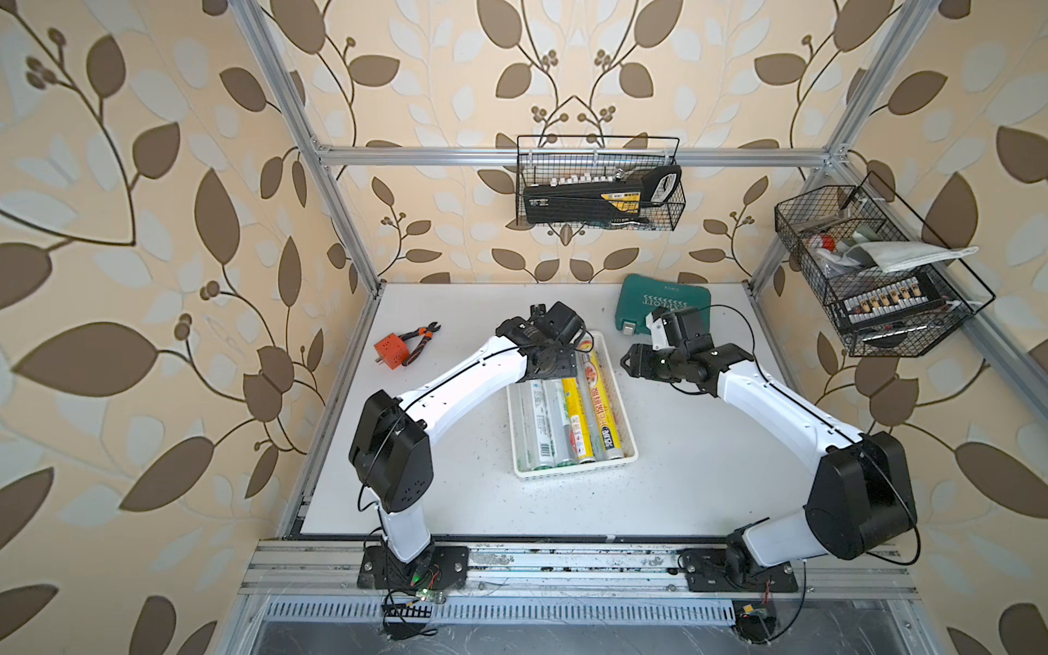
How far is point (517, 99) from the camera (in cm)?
84.9
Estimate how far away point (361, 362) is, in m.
1.063
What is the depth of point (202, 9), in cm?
65.4
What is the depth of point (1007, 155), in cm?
60.1
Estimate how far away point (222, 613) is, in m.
0.718
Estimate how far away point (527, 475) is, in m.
0.828
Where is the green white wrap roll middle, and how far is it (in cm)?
(523, 421), 89.1 cm
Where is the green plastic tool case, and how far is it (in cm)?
(637, 297), 115.5 cm
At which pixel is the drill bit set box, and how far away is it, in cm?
(907, 296), 66.7 cm
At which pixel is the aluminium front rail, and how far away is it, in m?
(272, 570), 0.763 m
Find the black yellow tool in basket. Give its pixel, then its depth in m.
(623, 196), 0.823 m
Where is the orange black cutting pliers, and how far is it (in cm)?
(427, 333), 110.1 cm
